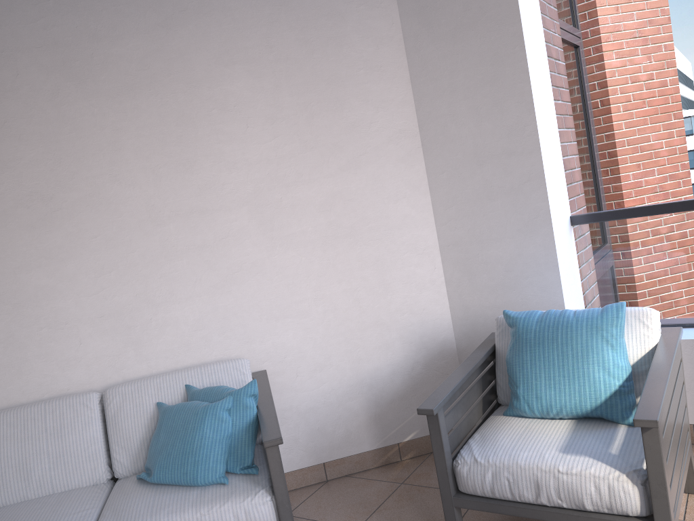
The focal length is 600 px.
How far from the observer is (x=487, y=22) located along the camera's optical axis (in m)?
2.77

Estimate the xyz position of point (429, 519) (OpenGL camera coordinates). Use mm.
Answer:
(349, -1098, -2546)

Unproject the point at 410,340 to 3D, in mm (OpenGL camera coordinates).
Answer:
(329, -417, -3119)

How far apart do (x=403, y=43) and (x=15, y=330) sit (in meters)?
2.30

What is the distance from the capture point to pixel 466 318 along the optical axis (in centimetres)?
311

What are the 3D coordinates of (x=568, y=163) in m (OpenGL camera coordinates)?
(1.16, 0.50, -3.14)

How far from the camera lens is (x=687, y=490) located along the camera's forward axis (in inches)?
93.7

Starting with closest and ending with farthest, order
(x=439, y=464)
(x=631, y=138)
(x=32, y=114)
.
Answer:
(x=439, y=464), (x=32, y=114), (x=631, y=138)

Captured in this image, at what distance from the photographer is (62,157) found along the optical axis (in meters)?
2.75

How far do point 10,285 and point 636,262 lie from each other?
2.95 metres

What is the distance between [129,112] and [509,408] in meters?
2.14

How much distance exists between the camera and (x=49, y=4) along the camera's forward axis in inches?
106

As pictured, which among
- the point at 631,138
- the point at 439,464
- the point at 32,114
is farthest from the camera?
the point at 631,138

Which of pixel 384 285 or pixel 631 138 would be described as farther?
pixel 631 138

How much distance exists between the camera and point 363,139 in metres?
3.01

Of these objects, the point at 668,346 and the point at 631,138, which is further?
the point at 631,138

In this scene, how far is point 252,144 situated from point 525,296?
1514 millimetres

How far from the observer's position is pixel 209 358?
293 centimetres

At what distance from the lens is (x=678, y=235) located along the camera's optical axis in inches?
111

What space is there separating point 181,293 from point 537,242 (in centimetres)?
171

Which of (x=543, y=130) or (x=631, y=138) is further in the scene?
(x=631, y=138)

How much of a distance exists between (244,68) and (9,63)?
1.04 meters

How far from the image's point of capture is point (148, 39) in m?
2.79
